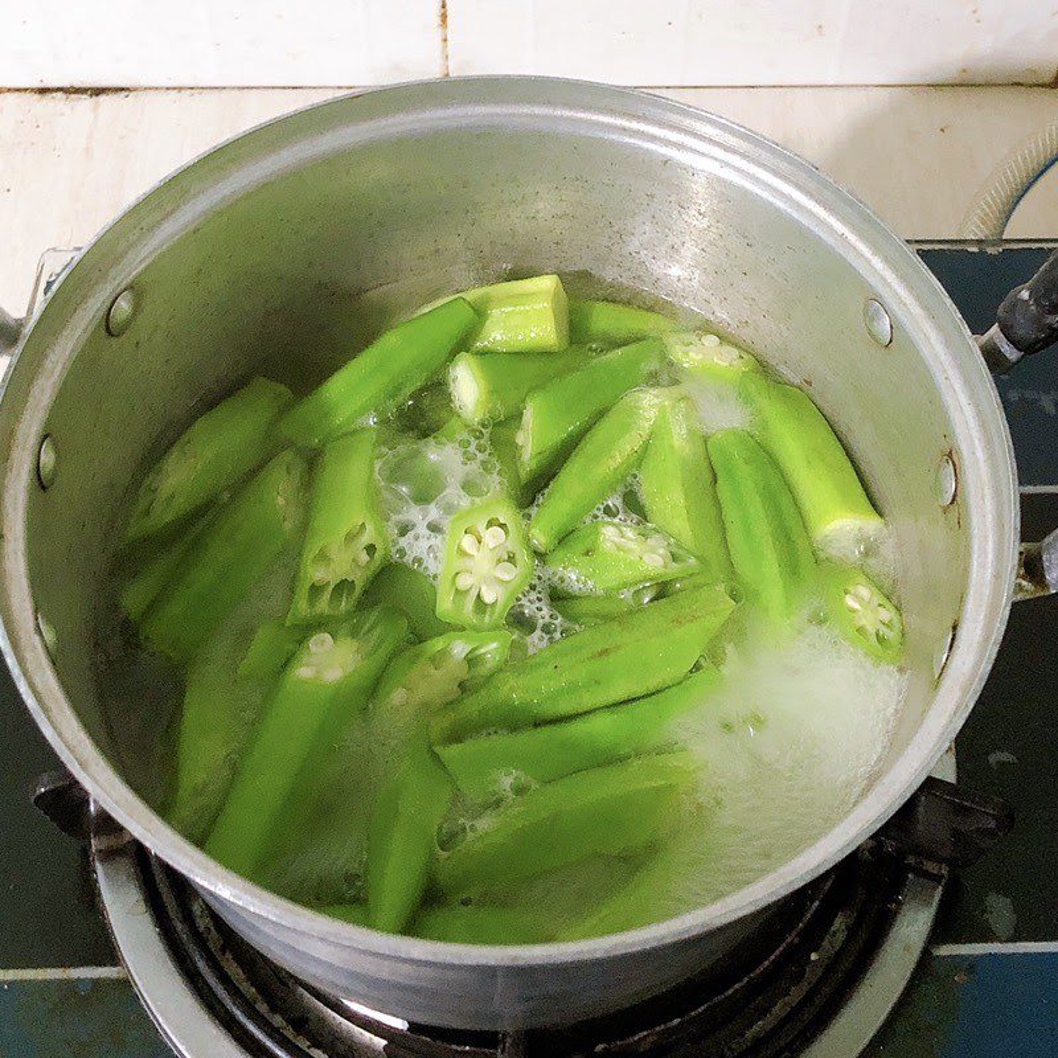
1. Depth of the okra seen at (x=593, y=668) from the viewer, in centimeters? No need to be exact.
Somewhere near 35 cm.
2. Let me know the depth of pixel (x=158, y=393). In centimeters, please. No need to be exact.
That's 37 cm.
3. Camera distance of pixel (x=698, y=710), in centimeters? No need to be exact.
Looks like 36 cm.
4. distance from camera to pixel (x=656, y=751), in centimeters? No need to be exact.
35 cm.
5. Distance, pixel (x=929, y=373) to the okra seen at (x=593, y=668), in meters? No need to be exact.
Approximately 0.10 m.
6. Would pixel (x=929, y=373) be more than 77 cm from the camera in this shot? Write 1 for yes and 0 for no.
0
